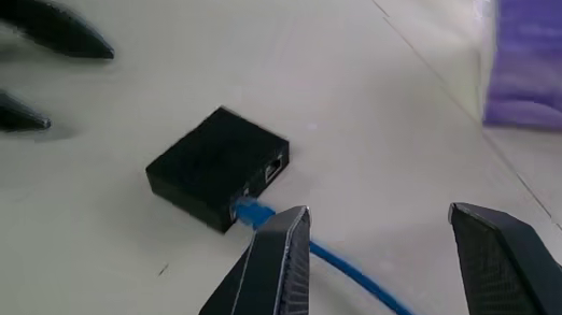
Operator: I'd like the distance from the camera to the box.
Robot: The camera is 200 millimeters from the box.
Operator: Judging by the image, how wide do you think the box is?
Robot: It measures about 56 millimeters.
